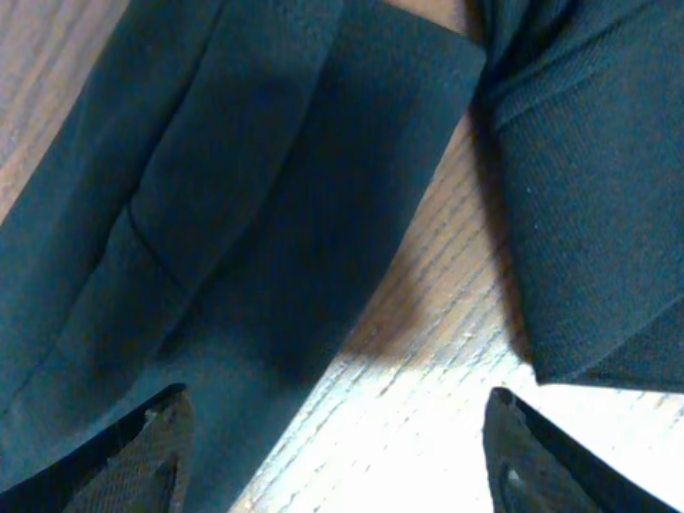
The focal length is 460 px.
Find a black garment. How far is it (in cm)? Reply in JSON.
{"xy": [183, 264], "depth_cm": 12.1}
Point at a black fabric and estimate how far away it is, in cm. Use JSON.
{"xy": [639, 99], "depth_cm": 10.3}
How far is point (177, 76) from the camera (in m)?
0.119
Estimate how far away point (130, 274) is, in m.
0.122
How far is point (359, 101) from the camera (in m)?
0.118
